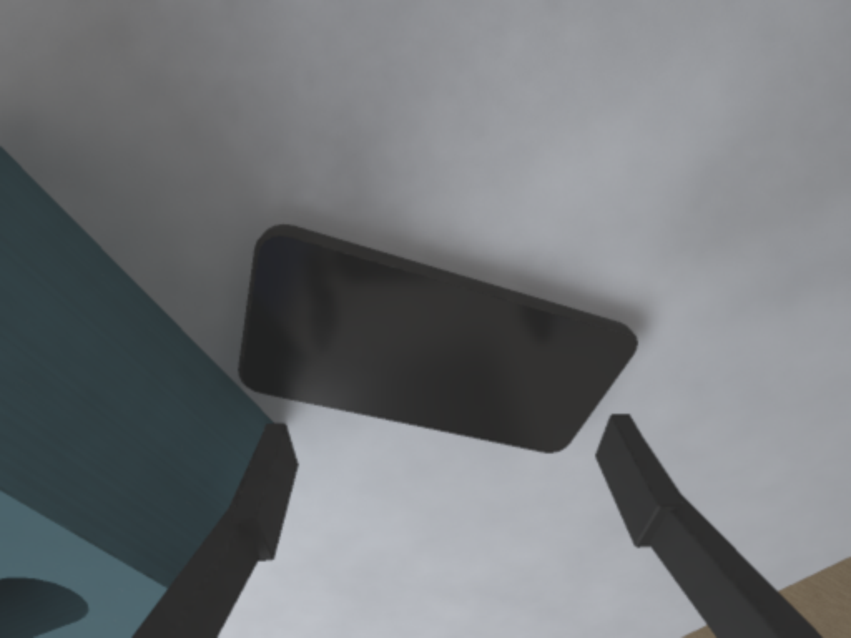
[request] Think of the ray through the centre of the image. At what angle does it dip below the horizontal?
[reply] 59°
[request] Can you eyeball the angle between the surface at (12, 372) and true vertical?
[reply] 0°
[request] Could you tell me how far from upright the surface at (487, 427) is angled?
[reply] 90°
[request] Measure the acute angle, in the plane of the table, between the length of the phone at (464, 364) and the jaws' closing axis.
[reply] 19°
